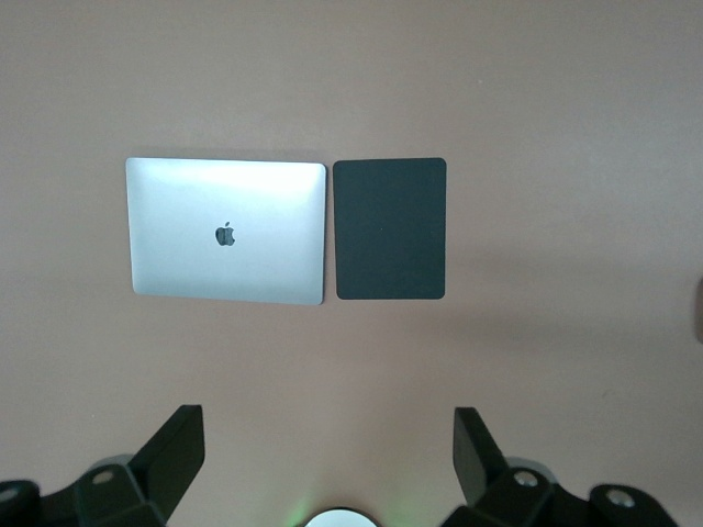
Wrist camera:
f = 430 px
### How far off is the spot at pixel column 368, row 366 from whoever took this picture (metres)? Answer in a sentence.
Looking through the camera, the spot at pixel column 368, row 366 is about 0.674 metres away.

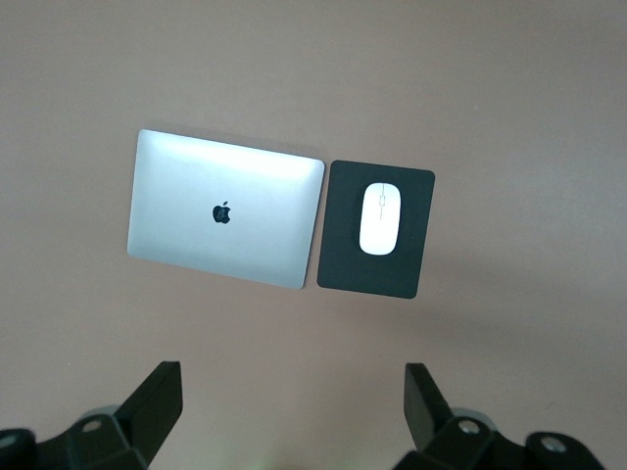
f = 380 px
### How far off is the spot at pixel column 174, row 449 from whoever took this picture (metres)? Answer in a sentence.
Looking through the camera, the spot at pixel column 174, row 449 is about 0.694 metres away.

